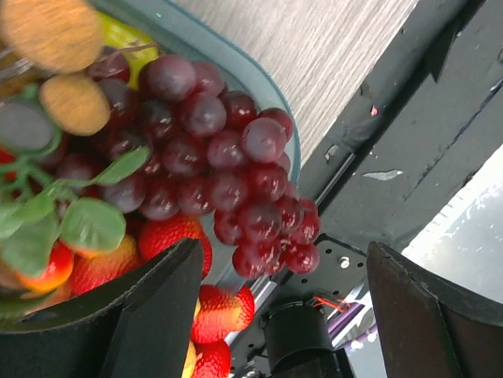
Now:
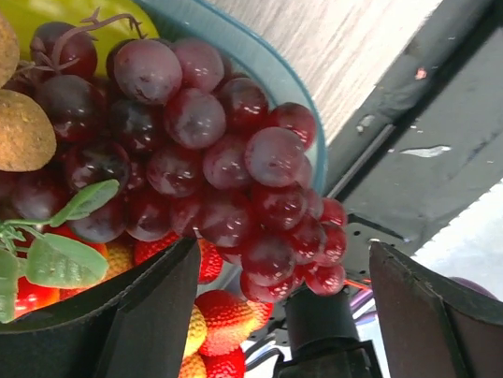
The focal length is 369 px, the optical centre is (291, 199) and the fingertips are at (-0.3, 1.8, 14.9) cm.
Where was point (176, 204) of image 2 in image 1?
[184, 184]
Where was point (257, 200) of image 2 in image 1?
[249, 177]
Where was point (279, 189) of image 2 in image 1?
[267, 165]
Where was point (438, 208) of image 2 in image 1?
[397, 227]
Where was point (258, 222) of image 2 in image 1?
[251, 194]
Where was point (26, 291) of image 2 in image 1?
[53, 258]
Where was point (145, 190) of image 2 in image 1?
[159, 175]
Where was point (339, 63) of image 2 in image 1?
[309, 98]
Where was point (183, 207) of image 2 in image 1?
[190, 185]
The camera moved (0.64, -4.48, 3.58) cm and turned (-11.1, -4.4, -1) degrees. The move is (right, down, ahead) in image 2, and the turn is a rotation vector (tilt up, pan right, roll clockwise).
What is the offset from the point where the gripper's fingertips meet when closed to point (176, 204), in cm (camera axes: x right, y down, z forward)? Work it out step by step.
Same point in image 1: (184, 184)
Lens distortion: small
Corrected for the turn = (184, 184) rotated by (11.1, 4.4, 1) degrees = (213, 110)
Disparity in y = 110 - 204 = -94 px
Pixels from centre = 110 - 199 = -89 px
Depth = (focal length * move down - pixels from centre * move ahead) / disparity = (369 * (-4.48) - (-89) * 3.58) / (-94) = (-1653.12 - (-318.62)) / (-94) = -1334.5 / (-94) = 14.2 cm
Right of the camera = (x - centre x) * depth / focal length = (176 - 291) * 14.2 / 369 = -4.4 cm
Down from the camera = (y - centre y) * depth / focal length = (204 - 199) * 14.2 / 369 = 0.2 cm
From the fingertips = (right, down, depth) - fingertips = (-4.4, 0.2, 14.2) - (-0.3, 1.8, 14.9) = (-4.1, -1.6, -0.7) cm
If I closed now, would that point be between the fingertips? maybe
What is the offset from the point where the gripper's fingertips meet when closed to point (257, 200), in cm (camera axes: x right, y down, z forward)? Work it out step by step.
Same point in image 1: (249, 177)
Lens distortion: small
Corrected for the turn = (249, 177) rotated by (11.1, 4.4, 1) degrees = (278, 103)
Disparity in y = 103 - 200 = -97 px
Pixels from centre = 103 - 199 = -96 px
Depth = (focal length * move down - pixels from centre * move ahead) / disparity = (369 * (-4.48) - (-96) * 3.58) / (-97) = (-1653.12 - (-343.68)) / (-97) = -1309.44 / (-97) = 13.5 cm
Right of the camera = (x - centre x) * depth / focal length = (257 - 291) * 13.5 / 369 = -1.2 cm
Down from the camera = (y - centre y) * depth / focal length = (200 - 199) * 13.5 / 369 = 0.0 cm
From the fingertips = (right, down, depth) - fingertips = (-1.2, 0.0, 13.5) - (-0.3, 1.8, 14.9) = (-0.9, -1.8, -1.4) cm
If I closed now, would that point be between the fingertips? no
